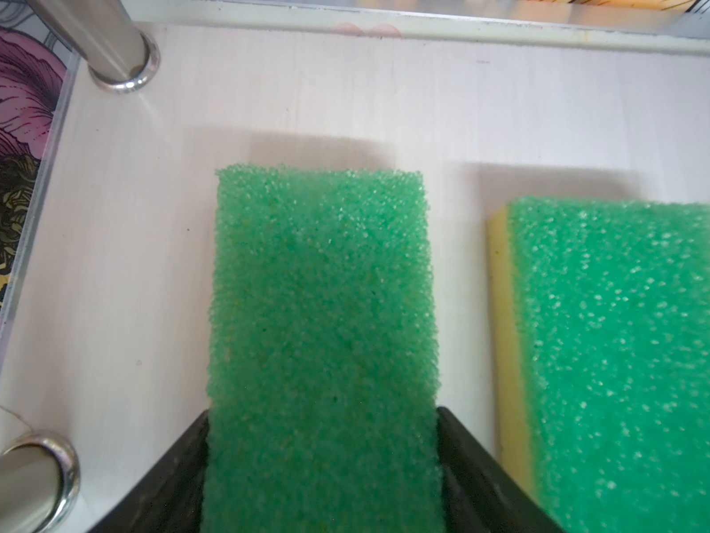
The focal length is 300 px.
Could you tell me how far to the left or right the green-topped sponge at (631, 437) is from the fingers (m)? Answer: Taken left-right from the claw, the green-topped sponge at (631, 437) is located 0.089 m right.
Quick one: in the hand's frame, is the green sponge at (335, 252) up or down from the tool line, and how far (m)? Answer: The up/down move of the end effector in its own frame that lines it up with the green sponge at (335, 252) is 0.048 m up.
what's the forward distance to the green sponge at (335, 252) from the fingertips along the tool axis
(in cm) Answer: Measured along the approach axis, the fingertips are short of the green sponge at (335, 252) by 2.0 cm.
